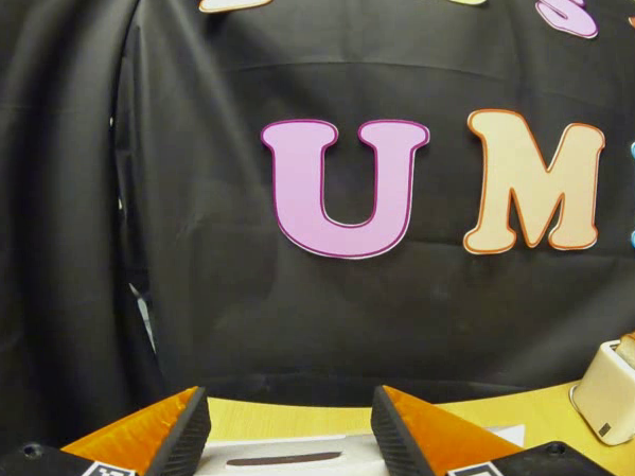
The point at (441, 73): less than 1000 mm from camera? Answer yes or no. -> yes
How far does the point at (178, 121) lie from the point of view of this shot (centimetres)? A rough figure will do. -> 57 cm
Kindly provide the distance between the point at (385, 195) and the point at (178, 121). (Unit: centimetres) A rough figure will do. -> 41 cm
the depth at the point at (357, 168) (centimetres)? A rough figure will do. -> 57 cm
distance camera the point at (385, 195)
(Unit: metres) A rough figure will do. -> 0.57 m
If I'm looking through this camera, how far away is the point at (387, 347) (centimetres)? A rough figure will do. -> 64 cm
